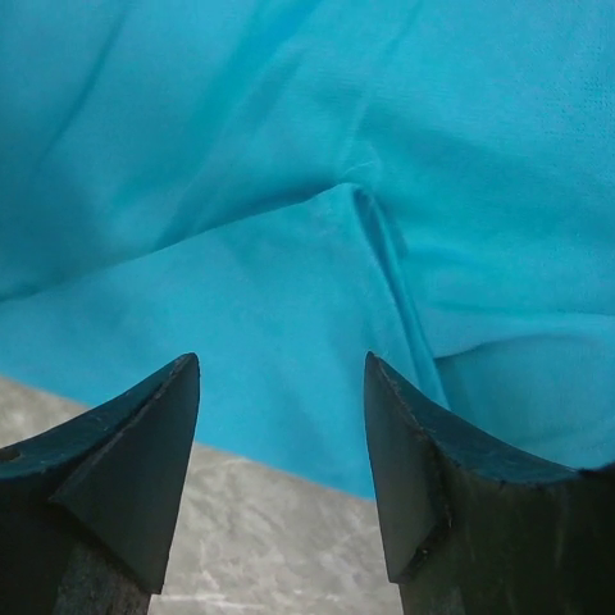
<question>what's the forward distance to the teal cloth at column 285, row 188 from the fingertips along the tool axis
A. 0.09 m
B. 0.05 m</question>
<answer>A</answer>
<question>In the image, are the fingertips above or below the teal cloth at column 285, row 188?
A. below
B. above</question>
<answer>A</answer>
